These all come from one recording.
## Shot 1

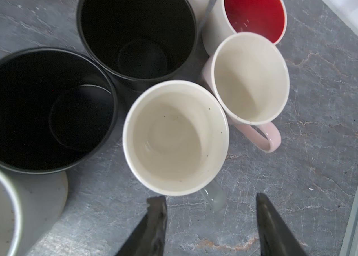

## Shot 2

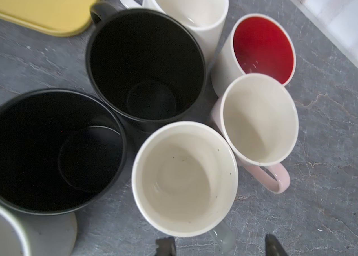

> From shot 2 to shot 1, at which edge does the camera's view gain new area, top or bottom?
bottom
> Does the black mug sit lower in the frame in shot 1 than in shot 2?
no
